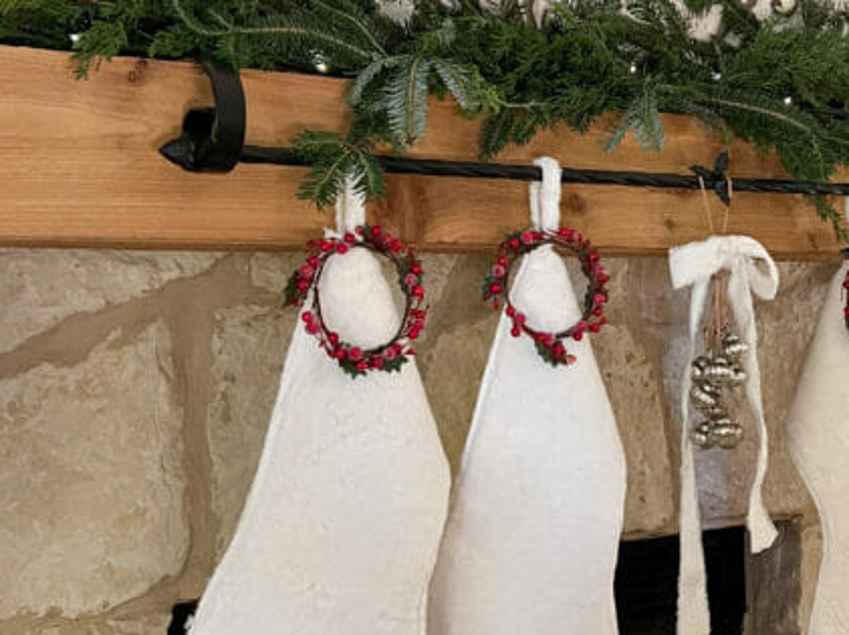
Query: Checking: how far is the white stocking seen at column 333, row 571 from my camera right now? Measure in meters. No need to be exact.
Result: 1.48 meters
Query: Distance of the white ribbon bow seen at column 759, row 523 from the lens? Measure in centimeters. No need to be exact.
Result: 171 centimeters
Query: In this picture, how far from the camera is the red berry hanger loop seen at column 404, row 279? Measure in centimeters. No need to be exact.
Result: 153 centimeters
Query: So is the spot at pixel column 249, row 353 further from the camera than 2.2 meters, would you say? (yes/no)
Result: no
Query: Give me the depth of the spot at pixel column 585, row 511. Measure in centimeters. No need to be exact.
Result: 159 centimeters
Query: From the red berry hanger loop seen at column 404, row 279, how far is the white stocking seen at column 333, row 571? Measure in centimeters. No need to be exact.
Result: 26 centimeters
